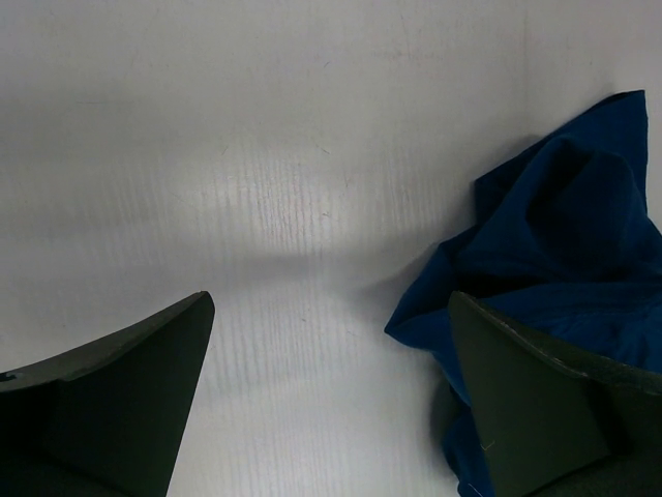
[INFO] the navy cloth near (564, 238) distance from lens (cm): 21
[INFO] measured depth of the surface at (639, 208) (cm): 23
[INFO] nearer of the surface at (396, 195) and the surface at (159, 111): surface at (159, 111)
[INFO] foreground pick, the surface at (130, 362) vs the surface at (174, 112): surface at (130, 362)
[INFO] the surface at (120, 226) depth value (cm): 17
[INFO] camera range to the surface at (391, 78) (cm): 22
